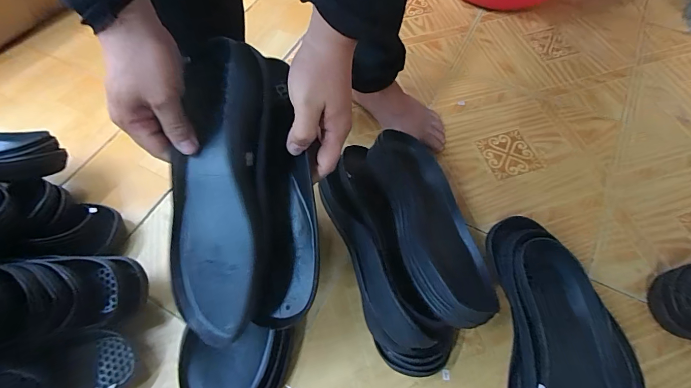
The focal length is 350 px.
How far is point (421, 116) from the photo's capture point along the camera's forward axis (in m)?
0.581

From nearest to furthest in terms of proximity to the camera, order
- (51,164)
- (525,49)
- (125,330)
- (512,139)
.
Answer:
(125,330) → (51,164) → (512,139) → (525,49)

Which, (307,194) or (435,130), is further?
(435,130)

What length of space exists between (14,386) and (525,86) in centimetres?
83.3

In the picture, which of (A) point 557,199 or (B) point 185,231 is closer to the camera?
(B) point 185,231

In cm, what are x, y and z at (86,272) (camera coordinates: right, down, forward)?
(-31.3, 9.5, 42.4)

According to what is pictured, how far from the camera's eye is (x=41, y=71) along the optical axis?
682 mm

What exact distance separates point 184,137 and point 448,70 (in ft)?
1.706

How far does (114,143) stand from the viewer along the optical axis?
59.9cm

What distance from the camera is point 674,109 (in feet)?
1.989

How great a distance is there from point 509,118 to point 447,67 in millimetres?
157

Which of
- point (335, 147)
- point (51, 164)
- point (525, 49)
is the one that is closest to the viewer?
point (335, 147)

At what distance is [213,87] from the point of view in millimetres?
341

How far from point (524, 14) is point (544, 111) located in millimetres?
269

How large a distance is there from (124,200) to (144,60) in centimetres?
33.6

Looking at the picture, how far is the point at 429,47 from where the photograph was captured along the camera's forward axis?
70.0 cm

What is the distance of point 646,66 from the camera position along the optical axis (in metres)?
0.659

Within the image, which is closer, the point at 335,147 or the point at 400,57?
the point at 335,147

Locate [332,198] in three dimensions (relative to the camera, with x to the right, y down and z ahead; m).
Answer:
(-0.016, 0.005, 0.418)

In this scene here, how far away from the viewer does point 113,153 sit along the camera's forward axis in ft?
1.943

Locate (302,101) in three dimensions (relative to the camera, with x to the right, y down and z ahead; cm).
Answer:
(-3.7, -8.0, 30.2)

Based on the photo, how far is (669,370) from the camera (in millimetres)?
413

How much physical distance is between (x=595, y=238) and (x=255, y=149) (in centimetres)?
47.8
